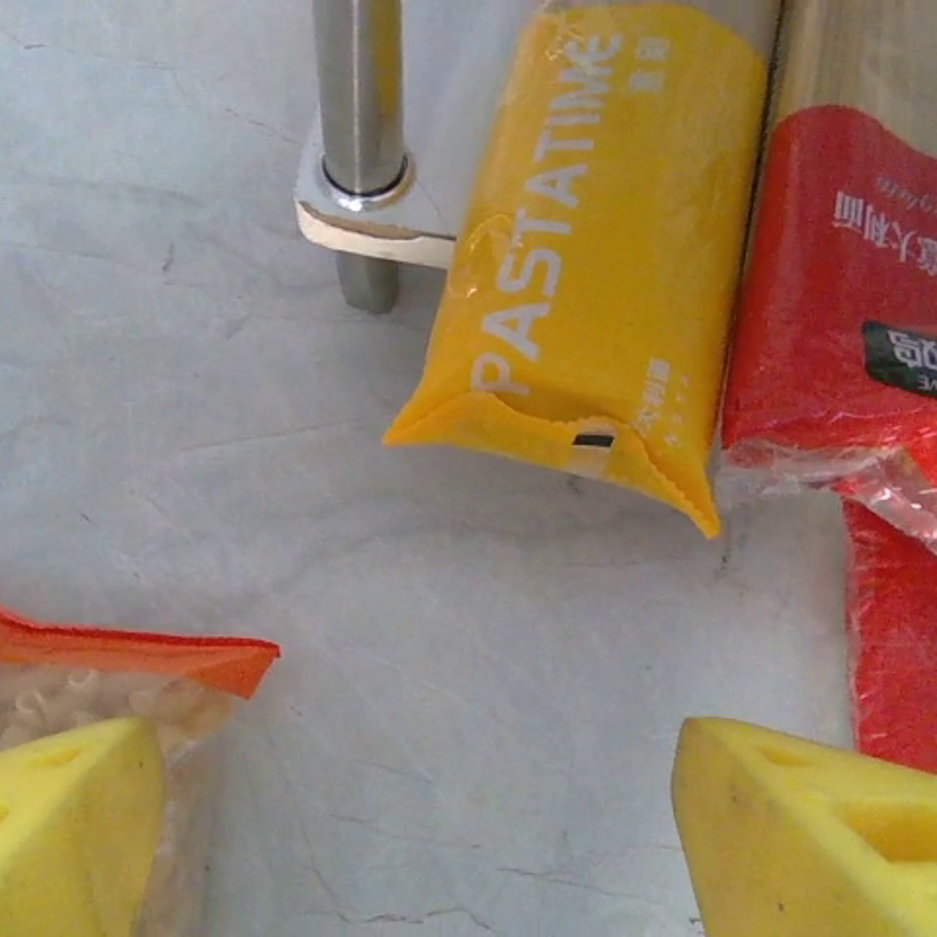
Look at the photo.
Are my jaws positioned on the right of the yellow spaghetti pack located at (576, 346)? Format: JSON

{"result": false}

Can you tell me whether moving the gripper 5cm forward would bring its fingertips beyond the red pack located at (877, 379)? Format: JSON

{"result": false}

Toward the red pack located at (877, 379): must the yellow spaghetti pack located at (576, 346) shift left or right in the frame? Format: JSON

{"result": "right"}

